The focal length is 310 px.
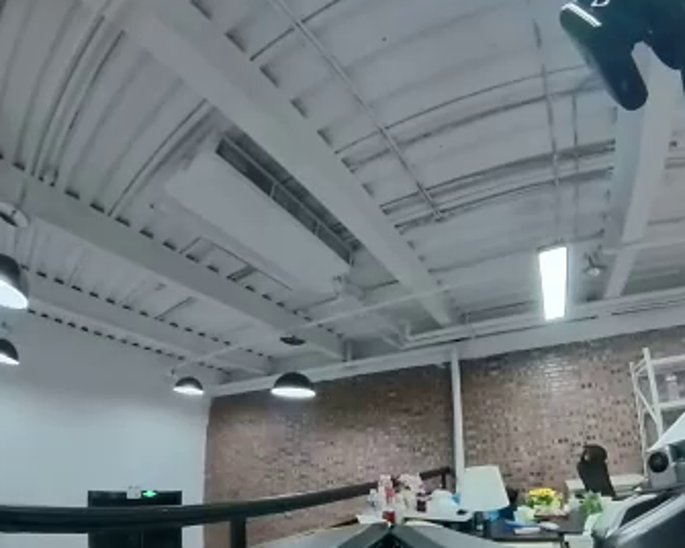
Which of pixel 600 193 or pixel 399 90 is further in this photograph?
pixel 600 193

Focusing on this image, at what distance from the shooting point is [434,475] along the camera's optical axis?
281.9 centimetres

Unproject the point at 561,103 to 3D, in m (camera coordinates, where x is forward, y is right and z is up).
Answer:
(1.584, 1.239, 1.125)

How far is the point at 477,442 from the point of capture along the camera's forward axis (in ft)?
10.27

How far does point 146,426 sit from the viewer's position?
16.595 feet

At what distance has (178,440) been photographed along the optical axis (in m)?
5.45

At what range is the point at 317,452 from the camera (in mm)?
4415

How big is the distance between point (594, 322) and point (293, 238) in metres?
3.64

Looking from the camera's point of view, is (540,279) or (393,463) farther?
(393,463)

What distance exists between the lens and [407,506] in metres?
1.46

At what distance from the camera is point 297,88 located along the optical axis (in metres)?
1.77

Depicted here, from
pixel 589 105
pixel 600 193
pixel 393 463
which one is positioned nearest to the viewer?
pixel 589 105

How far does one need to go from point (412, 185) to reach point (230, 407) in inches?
234.19

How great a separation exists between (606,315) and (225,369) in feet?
23.77

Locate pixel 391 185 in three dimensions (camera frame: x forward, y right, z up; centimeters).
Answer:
(233.5, 34.7, 66.6)

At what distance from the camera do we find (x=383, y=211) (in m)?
2.56

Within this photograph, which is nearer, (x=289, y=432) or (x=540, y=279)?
(x=540, y=279)

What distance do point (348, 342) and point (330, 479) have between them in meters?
2.24

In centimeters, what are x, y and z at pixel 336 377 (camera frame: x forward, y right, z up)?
(497.3, -13.4, -169.4)

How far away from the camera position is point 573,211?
7.431ft

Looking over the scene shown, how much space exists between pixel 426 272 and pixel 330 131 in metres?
1.68

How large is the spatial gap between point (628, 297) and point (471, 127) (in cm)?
266.1

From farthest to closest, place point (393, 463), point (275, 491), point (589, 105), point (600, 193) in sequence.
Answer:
1. point (275, 491)
2. point (393, 463)
3. point (600, 193)
4. point (589, 105)
